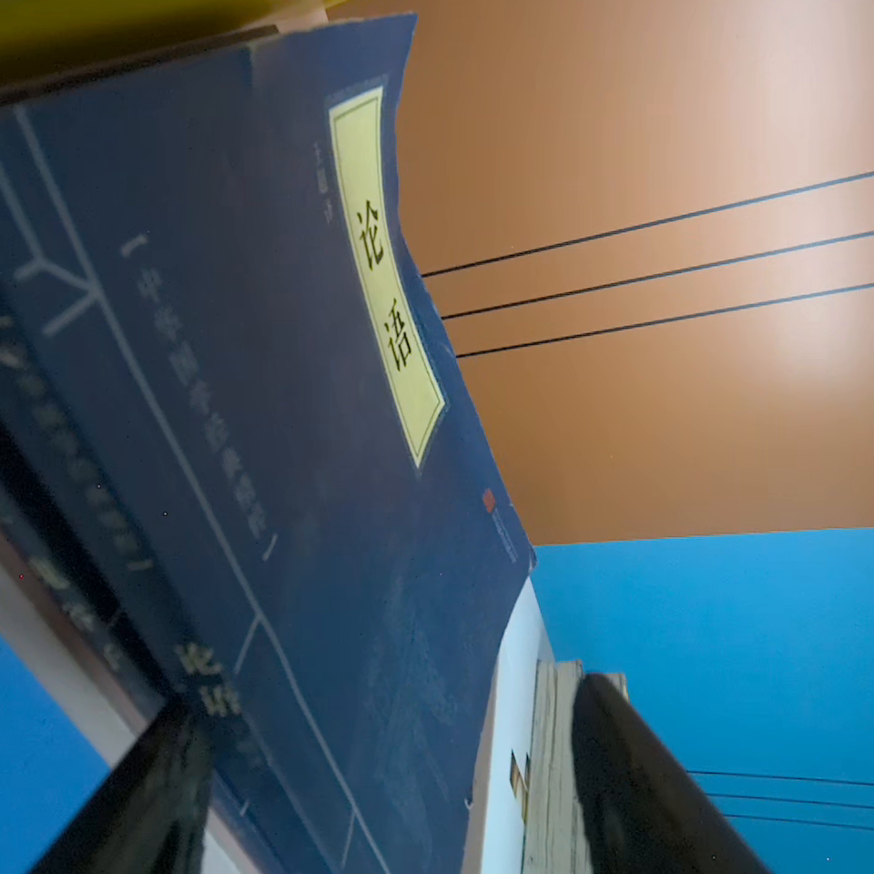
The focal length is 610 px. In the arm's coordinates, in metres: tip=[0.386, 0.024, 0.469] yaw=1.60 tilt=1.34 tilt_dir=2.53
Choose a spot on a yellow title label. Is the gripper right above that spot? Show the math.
Yellow title label: pixel (355, 116)
Where the gripper would land: (272, 714)
Gap right in the image ≈ 0.004 m
Gap up in the image ≈ 0.122 m
Image right, in the arm's axes = (cos(yaw), sin(yaw)) = (cos(1.60), sin(1.60)) = (-0.029, 1.000)
Image up, in the arm's axes = (-sin(yaw), cos(yaw)) = (-1.000, -0.029)
Move = gap right × image right + gap up × image up = 0.004 × (-0.029, 1.000) + 0.122 × (-1.000, -0.029) = (-0.122, 0.000) m
Goal = tip + move = (0.386, 0.024) + (-0.122, 0.000) = (0.264, 0.024) m
Distance to move = √((-0.122)² + 0.000²) = 0.122 m
Lined up (within 0.02 m)? 0.122 ≥ 0.02, so no
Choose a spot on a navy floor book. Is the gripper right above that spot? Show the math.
Navy floor book: pixel (324, 526)
Where the gripper would land: (272, 714)
Gap right in the image ≈ 0.012 m
Gap up in the image ≈ 0.031 m
Image right, in the arm's axes = (cos(yaw), sin(yaw)) = (cos(1.60), sin(1.60)) = (-0.029, 1.000)
Image up, in the arm's axes = (-sin(yaw), cos(yaw)) = (-1.000, -0.029)
Move = gap right × image right + gap up × image up = 0.012 × (-0.029, 1.000) + 0.031 × (-1.000, -0.029) = (-0.031, 0.011) m
Goal = tip + move = (0.386, 0.024) + (-0.031, 0.011) = (0.355, 0.035) m
Distance to move = √((-0.031)² + 0.011²) = 0.033 m
Lined up (within 0.02 m)? 0.033 ≥ 0.02, so no
